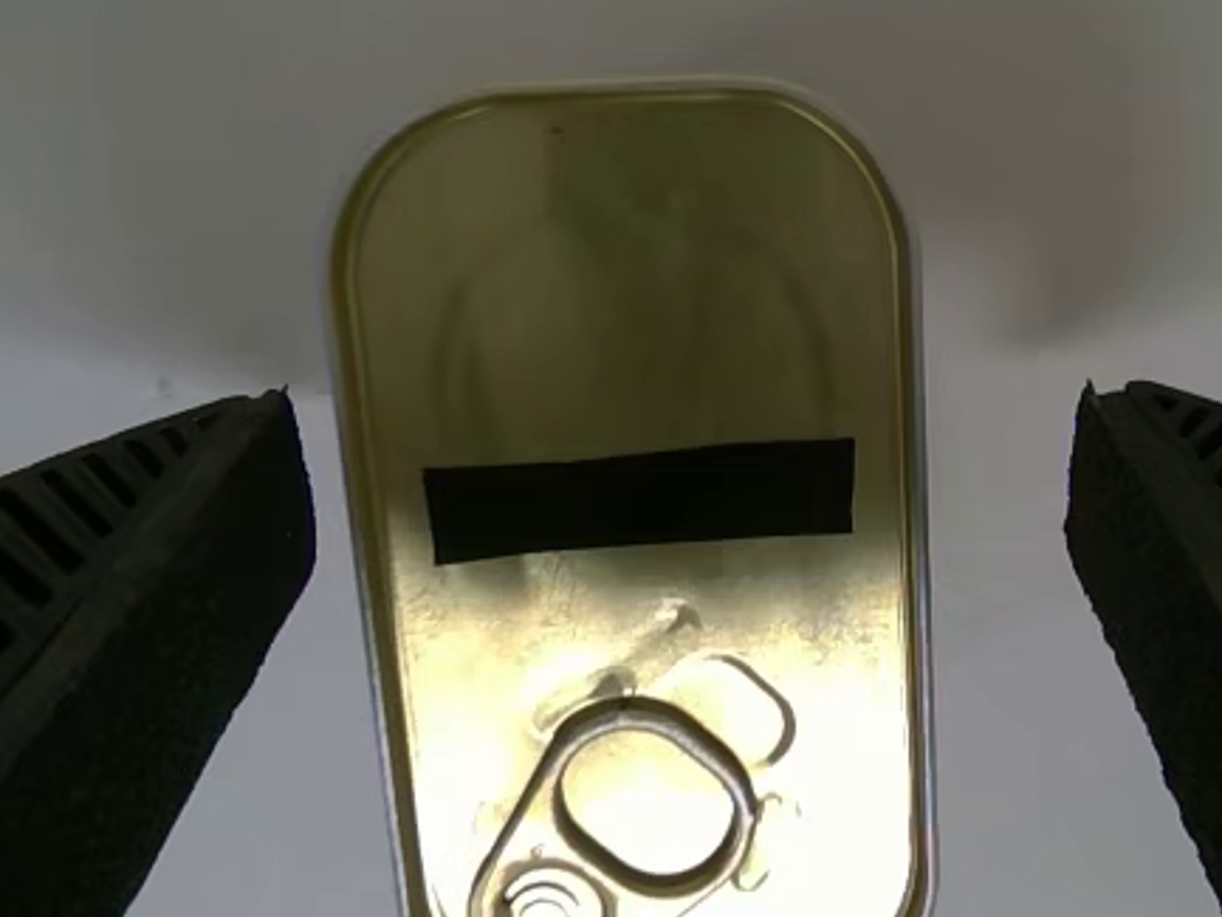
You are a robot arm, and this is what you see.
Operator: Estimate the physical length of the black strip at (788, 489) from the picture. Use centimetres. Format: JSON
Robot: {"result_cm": 4.3}
